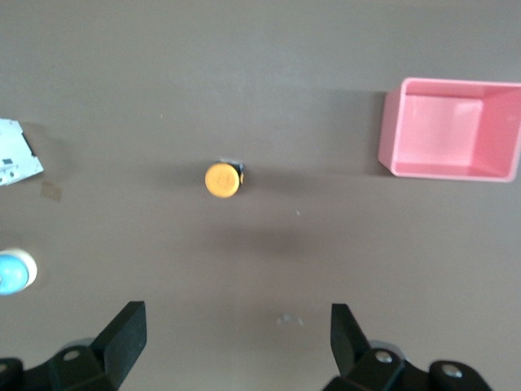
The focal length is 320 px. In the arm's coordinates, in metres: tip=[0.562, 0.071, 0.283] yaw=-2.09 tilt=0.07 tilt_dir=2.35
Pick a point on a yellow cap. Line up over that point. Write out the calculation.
Yellow cap: pixel (223, 179)
Where the gripper would land: (256, 201)
Gap right in the picture: about -0.035 m
Gap up in the picture: about 0.042 m
Picture right, in the arm's axes = (cos(yaw), sin(yaw)) = (cos(-2.09), sin(-2.09)) = (-0.496, -0.868)
Picture up, in the arm's axes = (-sin(yaw), cos(yaw)) = (0.868, -0.496)
Move = gap right * picture right + gap up * picture up = -0.035 * (-0.496, -0.868) + 0.042 * (0.868, -0.496) = (0.054, 0.010) m
Target = tip + move = (0.562, 0.071) + (0.054, 0.010) = (0.616, 0.081) m
Length of the move = sqrt(0.054^2 + 0.010^2) = 0.055 m
Lined up to begin with (within 0.02 m)? 0.055 >= 0.02, so no
